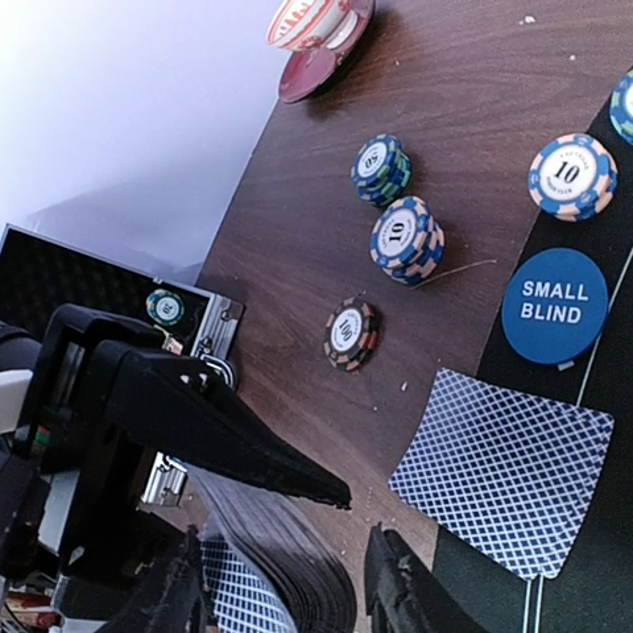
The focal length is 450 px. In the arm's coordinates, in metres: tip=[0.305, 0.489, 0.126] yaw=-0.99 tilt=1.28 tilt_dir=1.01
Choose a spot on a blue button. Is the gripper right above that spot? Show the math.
Blue button: pixel (555, 306)
Where the gripper would land: (286, 552)
Offset right in the picture ≈ 0.049 m
Offset up in the picture ≈ 0.082 m
Picture right, in the arm's axes = (cos(yaw), sin(yaw)) = (cos(-0.99), sin(-0.99)) = (0.549, -0.836)
Picture up, in the arm's axes = (-sin(yaw), cos(yaw)) = (0.836, 0.549)
Move = offset right × picture right + offset up × picture up = 0.049 × (0.549, -0.836) + 0.082 × (0.836, 0.549) = (0.095, 0.004) m
Goal = tip + move = (0.305, 0.489) + (0.095, 0.004) = (0.400, 0.493) m
Distance to move = √(0.095² + 0.004²) = 0.095 m
Lined up (within 0.02 m)? 0.095 ≥ 0.02, so no
